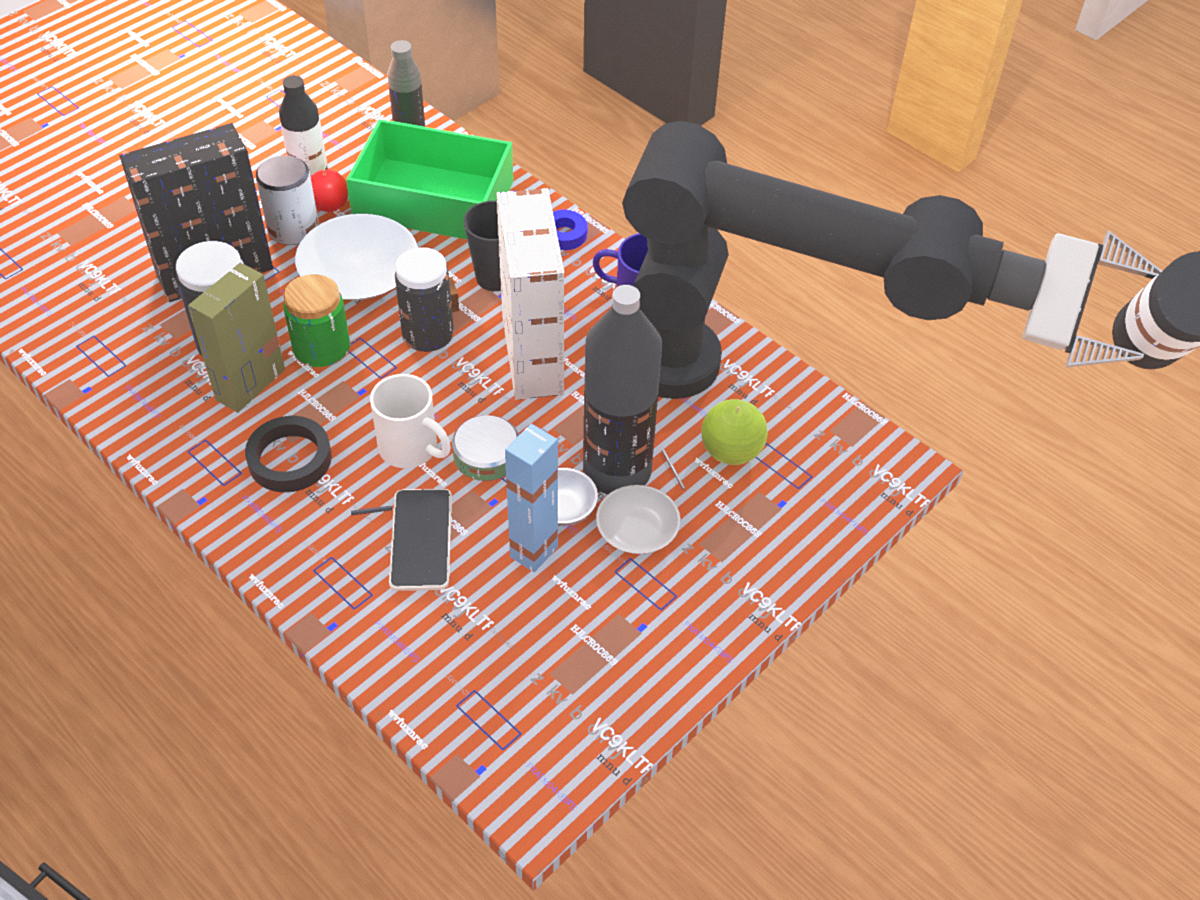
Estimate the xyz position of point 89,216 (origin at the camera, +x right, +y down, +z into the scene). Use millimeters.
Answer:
(-746, -341, 2060)

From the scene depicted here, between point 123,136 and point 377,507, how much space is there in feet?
2.760

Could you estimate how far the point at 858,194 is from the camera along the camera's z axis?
3.453 m

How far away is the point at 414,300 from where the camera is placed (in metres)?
1.825

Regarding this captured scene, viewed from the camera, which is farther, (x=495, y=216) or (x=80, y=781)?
(x=80, y=781)

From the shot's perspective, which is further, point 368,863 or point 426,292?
point 368,863

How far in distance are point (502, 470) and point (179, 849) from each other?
3.515 ft

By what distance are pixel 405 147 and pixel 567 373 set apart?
490 millimetres

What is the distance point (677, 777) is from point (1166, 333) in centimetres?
130.5

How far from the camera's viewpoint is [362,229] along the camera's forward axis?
79.88 inches

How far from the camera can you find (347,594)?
1.666 metres

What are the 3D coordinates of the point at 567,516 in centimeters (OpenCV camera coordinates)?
(-4.0, 8.2, 173.9)

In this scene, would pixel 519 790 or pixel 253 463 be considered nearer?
pixel 519 790

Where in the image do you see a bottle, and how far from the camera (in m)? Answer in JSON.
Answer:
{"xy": [1163, 316], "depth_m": 1.448}

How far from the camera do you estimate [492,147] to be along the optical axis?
2082 millimetres

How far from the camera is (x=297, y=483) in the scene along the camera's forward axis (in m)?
1.748

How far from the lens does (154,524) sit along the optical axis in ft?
9.170

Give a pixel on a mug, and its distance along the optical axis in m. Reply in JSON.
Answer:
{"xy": [410, 433], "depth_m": 1.734}

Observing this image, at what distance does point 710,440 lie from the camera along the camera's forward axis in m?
1.760
